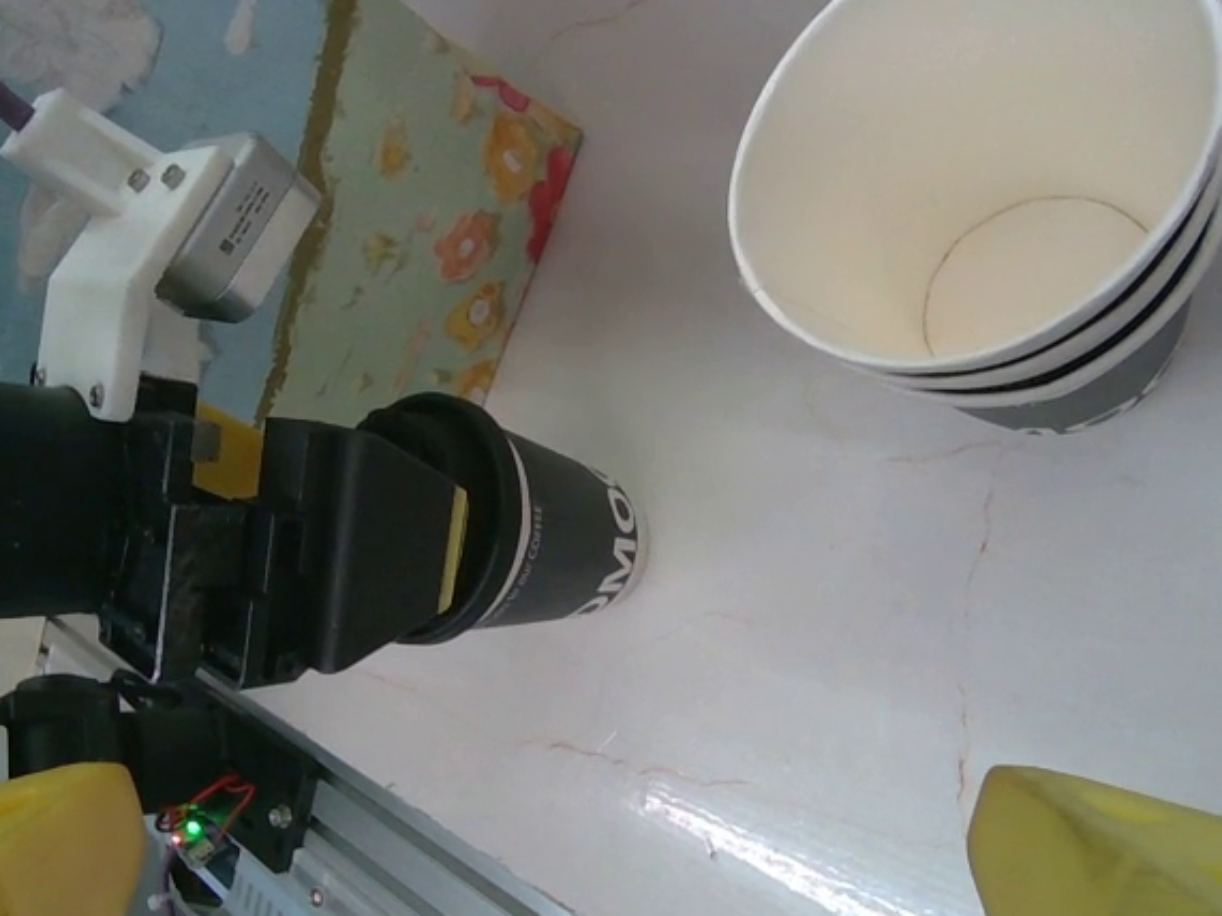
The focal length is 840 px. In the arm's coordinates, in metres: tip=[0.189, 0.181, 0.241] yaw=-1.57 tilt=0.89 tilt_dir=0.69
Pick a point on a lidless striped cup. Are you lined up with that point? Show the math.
Lidless striped cup: pixel (976, 208)
Where the gripper would land, going straight down: (991, 710)
Error right in the image ≈ 0.018 m
Error up in the image ≈ 0.145 m
Image right, in the arm's axes = (cos(yaw), sin(yaw)) = (cos(-1.57), sin(-1.57)) = (0.001, -1.000)
Image up, in the arm's axes = (-sin(yaw), cos(yaw)) = (1.000, 0.001)
Move = error right * image right + error up * image up = 0.018 * (0.001, -1.000) + 0.145 * (1.000, 0.001) = (0.145, -0.018) m
New position = tip + move = (0.189, 0.181) + (0.145, -0.018) = (0.334, 0.163) m
Length of the move = sqrt(0.145^2 + (-0.018)^2) = 0.146 m
Lined up (within 0.02 m)? 0.146 >= 0.02, so no
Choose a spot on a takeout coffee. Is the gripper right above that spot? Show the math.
Takeout coffee: pixel (559, 540)
Where the gripper would land, going straight down: (991, 710)
Error right in the image ≈ -0.119 m
Error up in the image ≈ 0.056 m
Image right, in the arm's axes = (cos(yaw), sin(yaw)) = (cos(-1.57), sin(-1.57)) = (0.001, -1.000)
Image up, in the arm's axes = (-sin(yaw), cos(yaw)) = (1.000, 0.001)
Move = error right * image right + error up * image up = -0.119 * (0.001, -1.000) + 0.056 * (1.000, 0.001) = (0.056, 0.119) m
New position = tip + move = (0.189, 0.181) + (0.056, 0.119) = (0.245, 0.300) m
Length of the move = sqrt(0.056^2 + 0.119^2) = 0.132 m
Lined up (within 0.02 m)? 0.132 >= 0.02, so no
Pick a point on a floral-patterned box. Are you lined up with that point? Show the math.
Floral-patterned box: pixel (444, 208)
Where the gripper would land, going straight down: (991, 710)
Error right in the image ≈ -0.184 m
Error up in the image ≈ 0.206 m
Image right, in the arm's axes = (cos(yaw), sin(yaw)) = (cos(-1.57), sin(-1.57)) = (0.001, -1.000)
Image up, in the arm's axes = (-sin(yaw), cos(yaw)) = (1.000, 0.001)
Move = error right * image right + error up * image up = -0.184 * (0.001, -1.000) + 0.206 * (1.000, 0.001) = (0.206, 0.184) m
New position = tip + move = (0.189, 0.181) + (0.206, 0.184) = (0.395, 0.365) m
Length of the move = sqrt(0.206^2 + 0.184^2) = 0.276 m
Lined up (within 0.02 m)? 0.276 >= 0.02, so no
